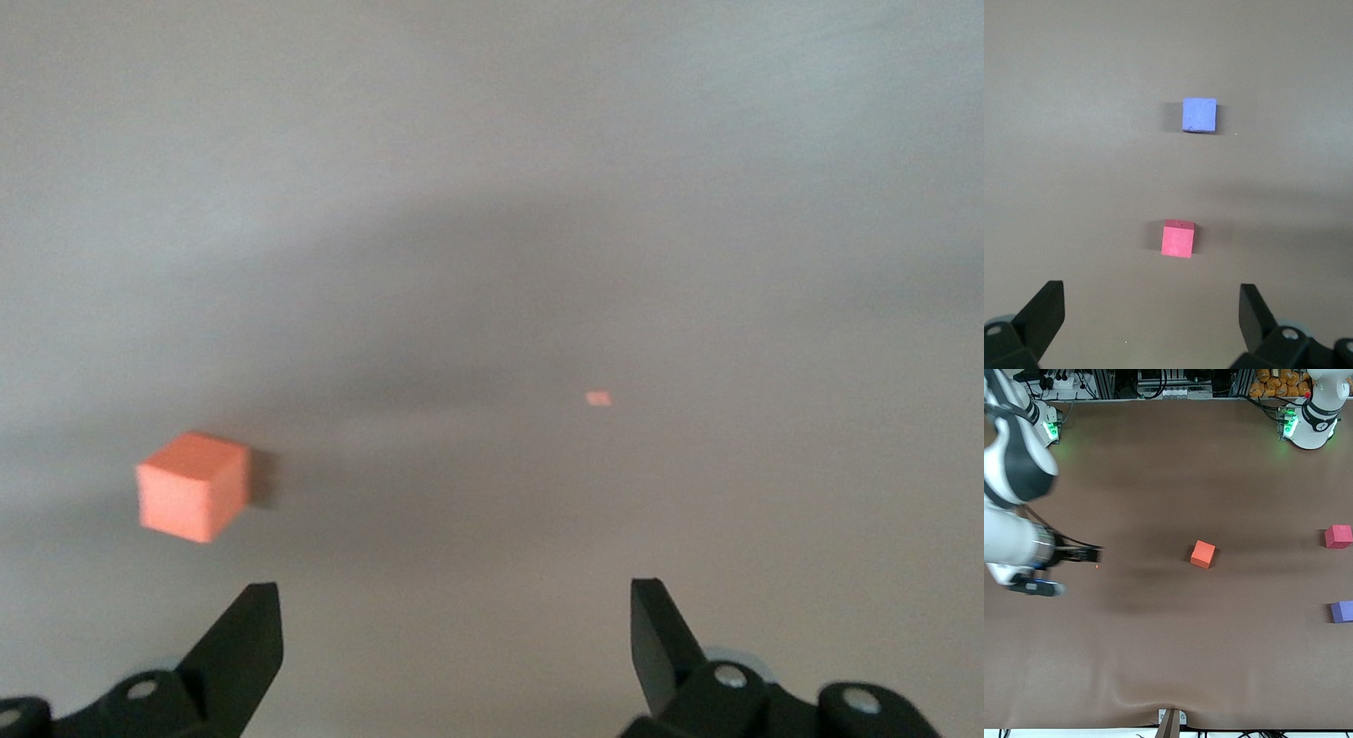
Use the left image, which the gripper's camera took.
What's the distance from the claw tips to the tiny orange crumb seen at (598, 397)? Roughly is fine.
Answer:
12 inches
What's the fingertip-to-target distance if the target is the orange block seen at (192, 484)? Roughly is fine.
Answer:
15 inches
